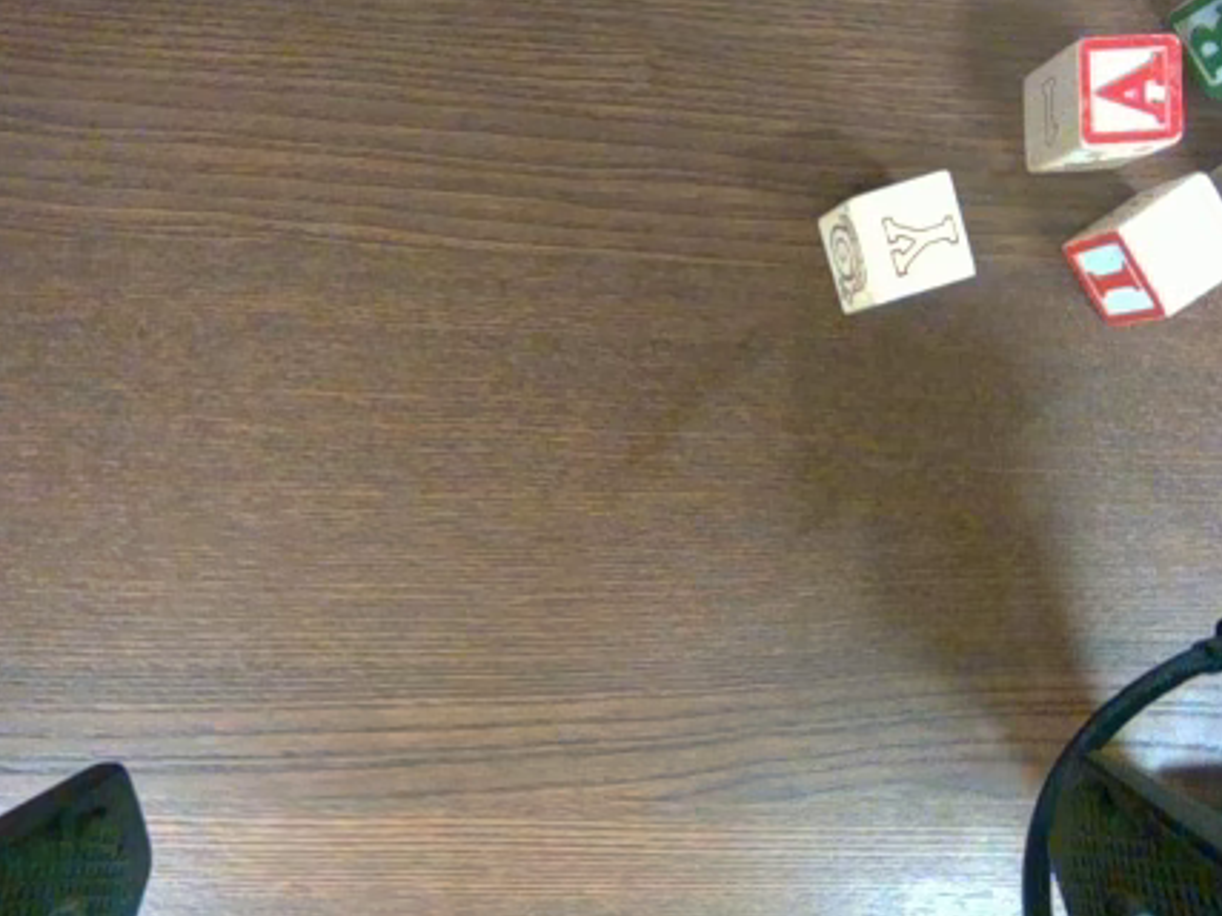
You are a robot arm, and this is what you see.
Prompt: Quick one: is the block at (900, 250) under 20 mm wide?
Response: No

